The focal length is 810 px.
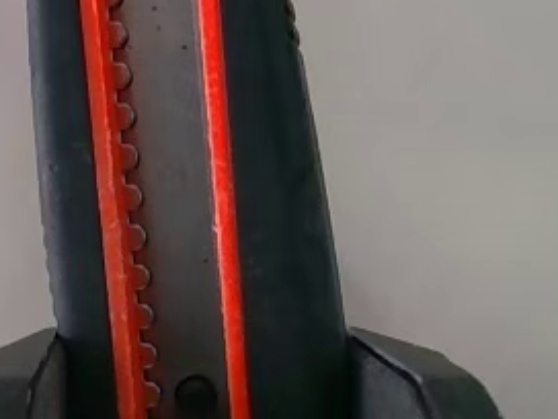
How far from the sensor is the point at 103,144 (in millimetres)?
90

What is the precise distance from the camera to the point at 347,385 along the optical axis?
9.1 centimetres

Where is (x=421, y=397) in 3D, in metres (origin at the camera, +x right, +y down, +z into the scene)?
(0.013, 0.017, 0.077)

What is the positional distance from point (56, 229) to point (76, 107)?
14 mm

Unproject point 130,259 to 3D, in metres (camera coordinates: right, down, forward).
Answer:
(-0.016, 0.006, 0.089)

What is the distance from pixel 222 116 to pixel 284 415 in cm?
3.3

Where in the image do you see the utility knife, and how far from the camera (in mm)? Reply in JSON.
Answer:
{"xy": [189, 231], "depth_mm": 90}

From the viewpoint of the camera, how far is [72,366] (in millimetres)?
87

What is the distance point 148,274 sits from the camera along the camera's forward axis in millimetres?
89

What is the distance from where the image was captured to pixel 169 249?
0.294 ft

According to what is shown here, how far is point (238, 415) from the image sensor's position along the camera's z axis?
0.287 ft

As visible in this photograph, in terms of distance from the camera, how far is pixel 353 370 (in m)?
0.091

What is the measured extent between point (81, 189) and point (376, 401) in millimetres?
39

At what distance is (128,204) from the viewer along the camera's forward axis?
0.090 metres

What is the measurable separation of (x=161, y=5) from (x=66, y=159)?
0.065ft
